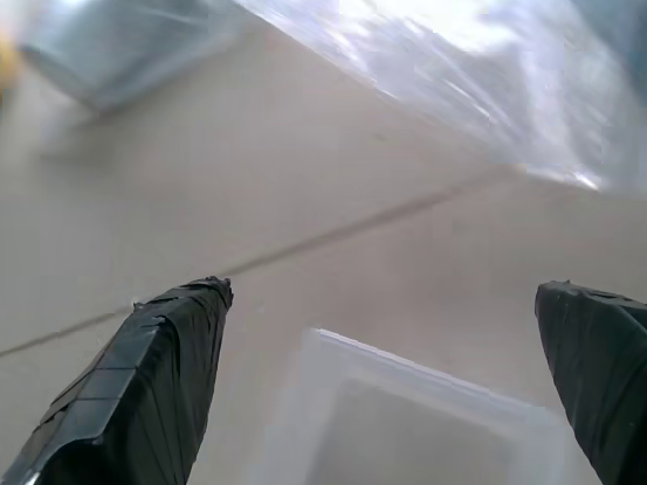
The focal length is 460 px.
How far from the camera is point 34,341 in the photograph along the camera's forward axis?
0.26m

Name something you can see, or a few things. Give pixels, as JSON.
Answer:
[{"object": "clear plastic box", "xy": [411, 455]}]

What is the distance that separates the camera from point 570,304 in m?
0.09

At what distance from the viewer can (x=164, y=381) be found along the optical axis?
66 millimetres

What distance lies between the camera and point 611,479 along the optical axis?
70mm

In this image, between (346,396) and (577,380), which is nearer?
(577,380)

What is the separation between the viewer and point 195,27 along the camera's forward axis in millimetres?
269

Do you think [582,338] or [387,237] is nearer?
[582,338]

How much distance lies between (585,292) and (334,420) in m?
0.14

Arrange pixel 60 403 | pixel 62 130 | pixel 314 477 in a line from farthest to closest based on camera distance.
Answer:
1. pixel 62 130
2. pixel 314 477
3. pixel 60 403

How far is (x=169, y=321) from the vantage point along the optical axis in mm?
73

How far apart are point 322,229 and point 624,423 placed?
18.9cm

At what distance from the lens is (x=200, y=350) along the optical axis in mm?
84

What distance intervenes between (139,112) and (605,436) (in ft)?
1.00

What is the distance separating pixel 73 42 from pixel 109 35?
1.8 centimetres

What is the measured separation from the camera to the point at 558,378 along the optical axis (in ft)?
0.30

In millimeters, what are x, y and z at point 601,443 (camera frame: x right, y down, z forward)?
(46, 33, 73)

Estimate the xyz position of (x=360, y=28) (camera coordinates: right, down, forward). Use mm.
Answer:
(19, -107, 232)
